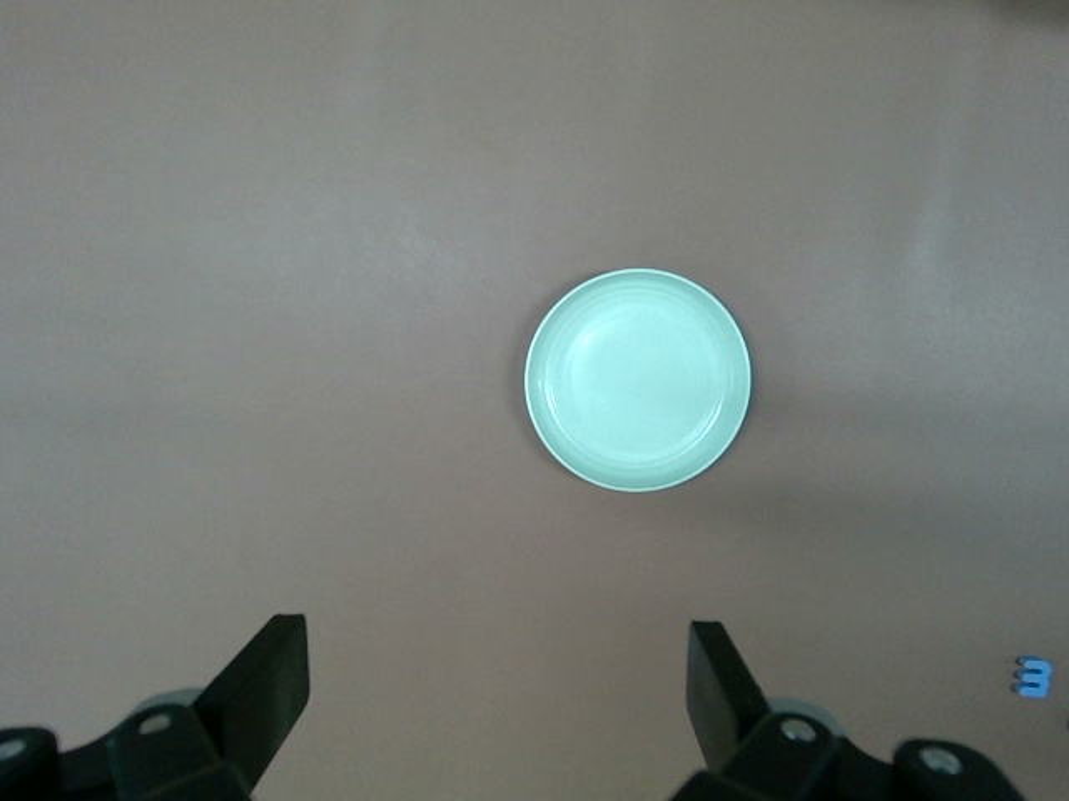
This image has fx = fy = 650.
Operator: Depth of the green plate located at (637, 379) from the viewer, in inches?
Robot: 24 inches
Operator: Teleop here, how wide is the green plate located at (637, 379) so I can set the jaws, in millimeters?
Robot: 199 millimeters
